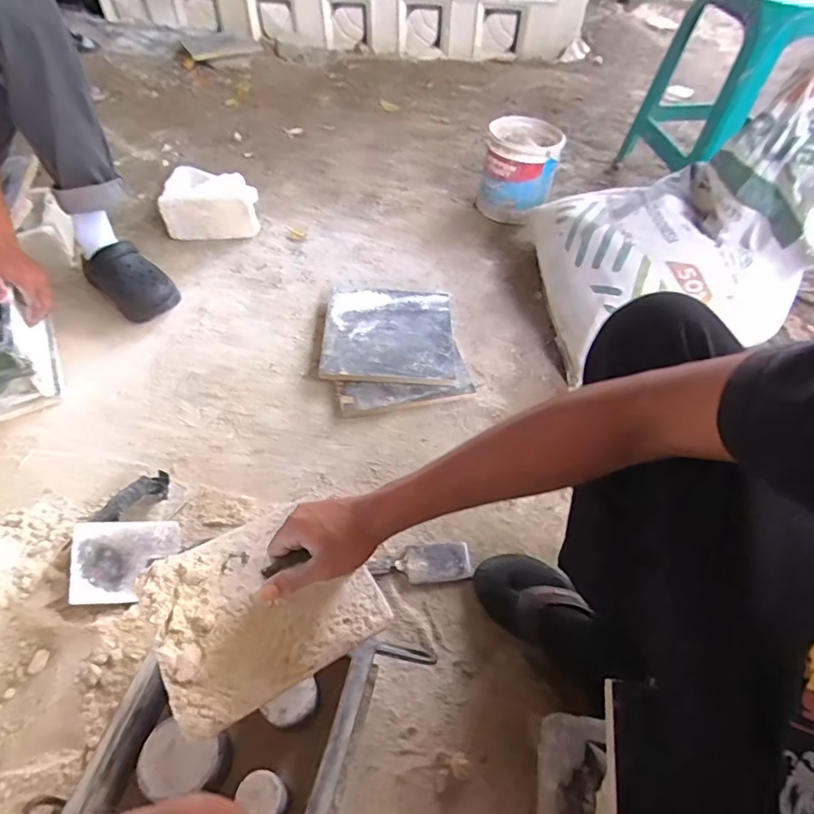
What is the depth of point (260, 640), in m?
0.490
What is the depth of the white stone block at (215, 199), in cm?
124.6
